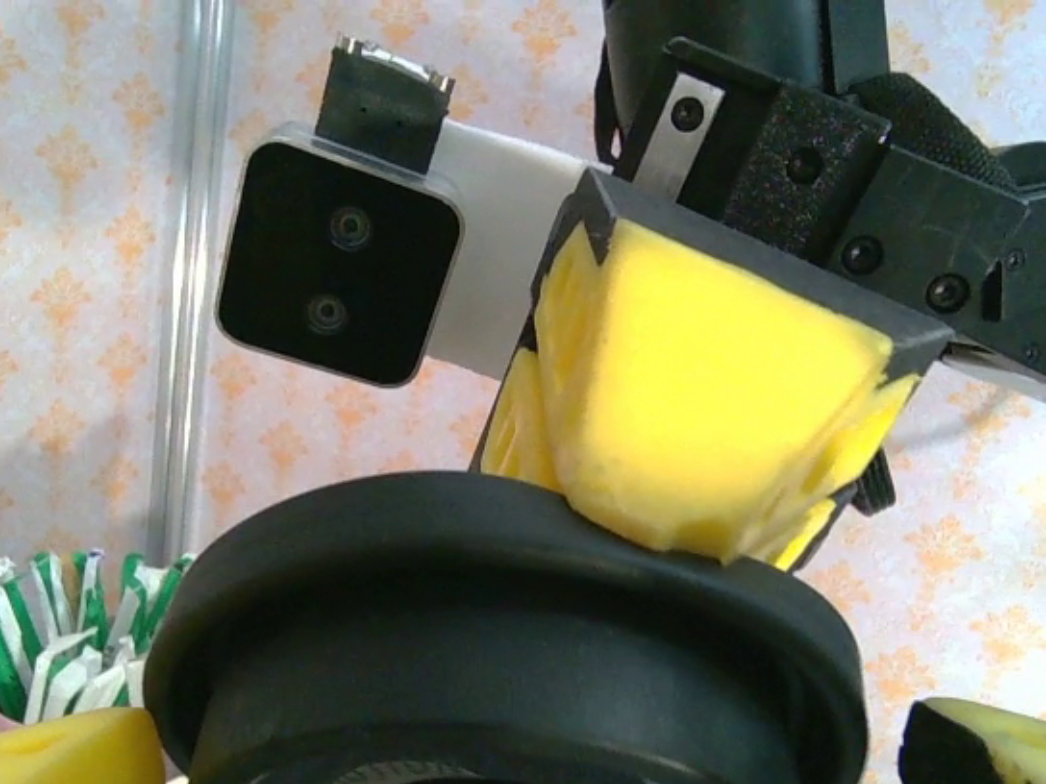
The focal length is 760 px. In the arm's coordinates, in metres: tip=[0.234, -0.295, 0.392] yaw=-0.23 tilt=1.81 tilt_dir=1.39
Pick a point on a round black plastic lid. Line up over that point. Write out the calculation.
Round black plastic lid: at (510, 713)
Going straight down, the gripper lands at: (527, 742)
Error right in the picture ≈ -0.005 m
Error up in the picture ≈ -0.030 m, ignoring height (the point only appears above the landing spot because of the viewpoint)
Picture right, in the arm's axes = (cos(yaw), sin(yaw)) = (cos(-0.23), sin(-0.23)) = (0.974, -0.228)
Picture up, in the arm's axes = (-sin(yaw), cos(yaw)) = (0.228, 0.974)
Move = error right * picture right + error up * picture up = -0.005 * (0.974, -0.228) + (-0.030) * (0.228, 0.974) = (-0.012, -0.028) m
Target = tip + move = (0.234, -0.295) + (-0.012, -0.028) = (0.222, -0.323) m
Distance to move = sqrt((-0.012)^2 + (-0.028)^2) = 0.030 m
Lined up before the move (within 0.02 m)? 0.030 >= 0.02, so no
